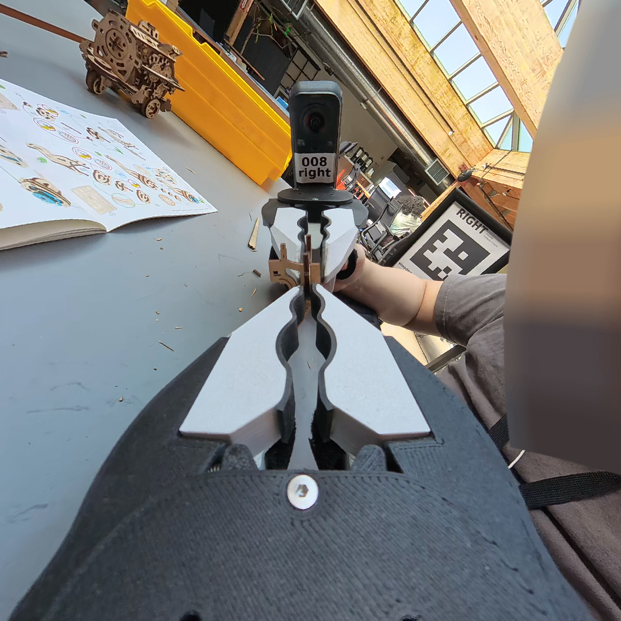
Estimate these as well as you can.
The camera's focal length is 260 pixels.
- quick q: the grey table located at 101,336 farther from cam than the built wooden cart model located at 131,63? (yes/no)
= no
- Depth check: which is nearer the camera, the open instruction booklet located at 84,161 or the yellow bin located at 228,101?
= open instruction booklet
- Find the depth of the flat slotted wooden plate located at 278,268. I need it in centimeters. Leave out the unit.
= 14.9
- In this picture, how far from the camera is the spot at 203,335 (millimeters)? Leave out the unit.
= 178
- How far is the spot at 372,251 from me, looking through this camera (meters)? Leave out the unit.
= 3.585
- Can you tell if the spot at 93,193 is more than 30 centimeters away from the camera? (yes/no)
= no
